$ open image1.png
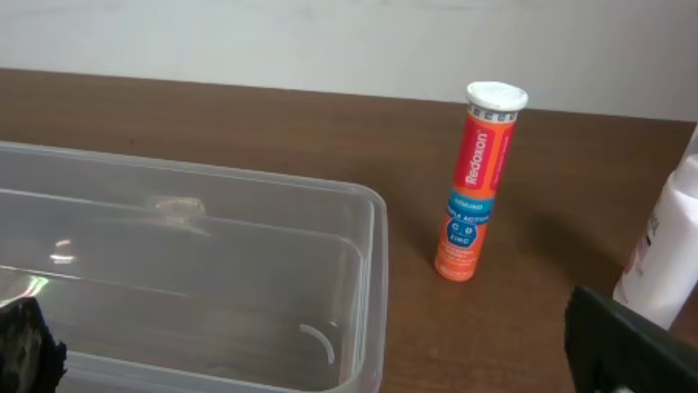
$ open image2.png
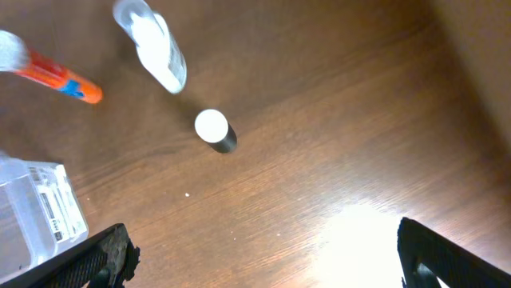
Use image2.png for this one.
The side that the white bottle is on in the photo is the left.
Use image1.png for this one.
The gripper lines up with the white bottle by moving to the right.
